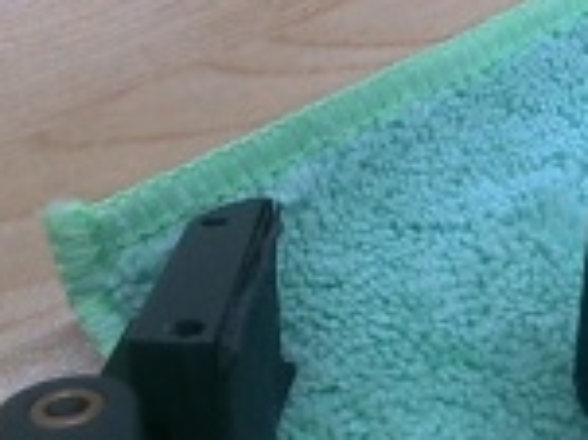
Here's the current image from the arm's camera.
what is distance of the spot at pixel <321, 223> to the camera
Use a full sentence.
The camera is separated from the spot at pixel <321, 223> by 10.7cm.
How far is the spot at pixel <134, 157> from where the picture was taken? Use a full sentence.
In this image, the depth of the spot at pixel <134, 157> is roughly 12.4cm.
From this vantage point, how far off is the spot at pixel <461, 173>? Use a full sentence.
The spot at pixel <461, 173> appears at a camera distance of 11.4cm.
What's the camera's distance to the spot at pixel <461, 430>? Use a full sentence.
The depth of the spot at pixel <461, 430> is 9.4cm.
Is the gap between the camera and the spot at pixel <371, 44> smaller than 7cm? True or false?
false
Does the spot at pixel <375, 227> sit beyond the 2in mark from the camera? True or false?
true
